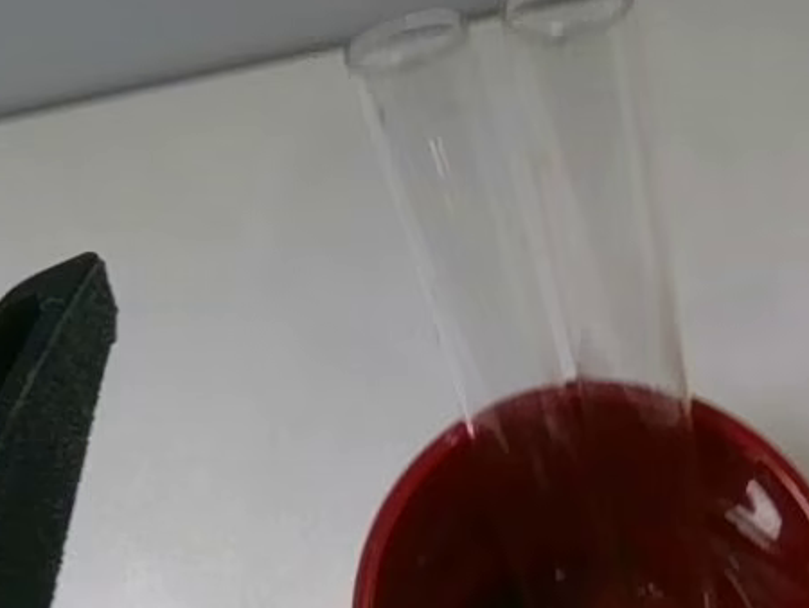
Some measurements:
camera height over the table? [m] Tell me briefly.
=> The camera is at 0.284 metres.
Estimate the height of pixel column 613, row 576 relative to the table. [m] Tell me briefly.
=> It's 0.049 metres up.
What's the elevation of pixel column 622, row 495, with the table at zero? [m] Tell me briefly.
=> Its height is 0.068 metres.
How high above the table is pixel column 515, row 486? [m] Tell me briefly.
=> Its height is 0.074 metres.
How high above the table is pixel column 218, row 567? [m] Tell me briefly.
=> Its height is 0.000 metres.
